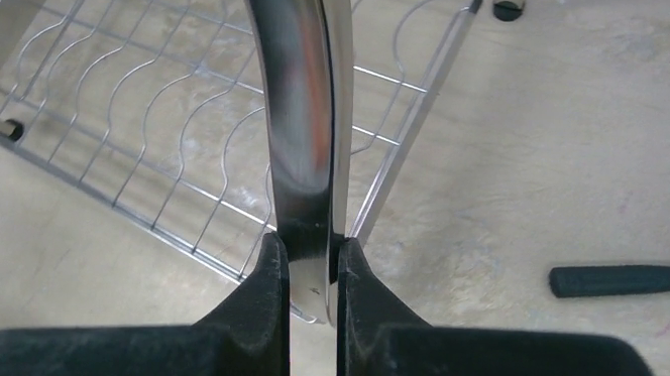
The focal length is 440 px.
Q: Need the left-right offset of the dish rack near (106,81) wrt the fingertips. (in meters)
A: 0.202 meters to the left
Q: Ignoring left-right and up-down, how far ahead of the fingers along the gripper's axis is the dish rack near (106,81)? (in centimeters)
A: 26.4 centimeters
